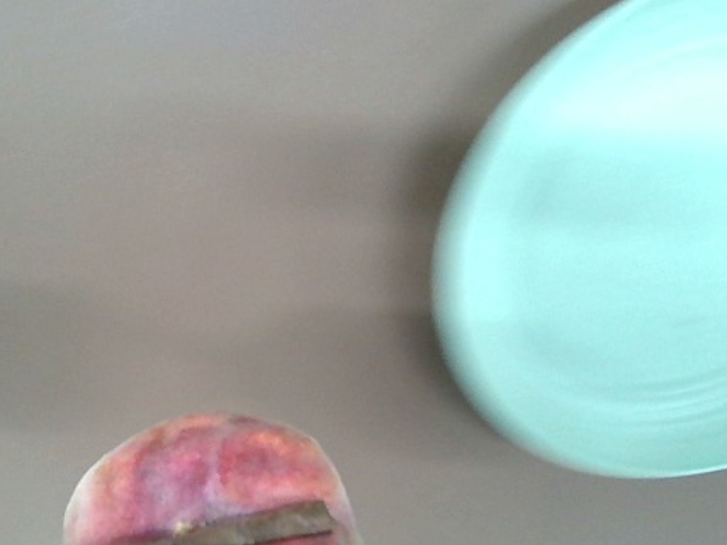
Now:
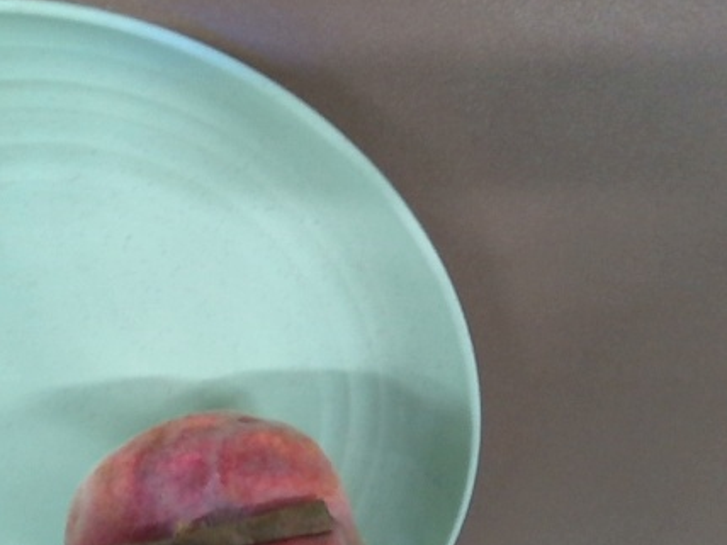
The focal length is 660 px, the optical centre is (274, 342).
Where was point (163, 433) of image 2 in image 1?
moved
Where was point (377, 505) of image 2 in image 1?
out of view
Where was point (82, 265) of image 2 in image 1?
out of view
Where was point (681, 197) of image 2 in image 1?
out of view
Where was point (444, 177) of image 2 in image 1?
out of view
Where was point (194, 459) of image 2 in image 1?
moved
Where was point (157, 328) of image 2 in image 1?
out of view
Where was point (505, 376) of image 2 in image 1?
out of view
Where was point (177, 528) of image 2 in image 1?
moved
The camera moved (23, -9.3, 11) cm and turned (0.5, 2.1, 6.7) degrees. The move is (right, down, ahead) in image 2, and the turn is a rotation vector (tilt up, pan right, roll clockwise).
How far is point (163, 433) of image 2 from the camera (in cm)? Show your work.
In image 1: it moved, so can't triangulate
Depth ≈ 14.9 cm
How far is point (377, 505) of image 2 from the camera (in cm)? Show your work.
In image 1: out of view, so can't triangulate
Depth ≈ 19.9 cm
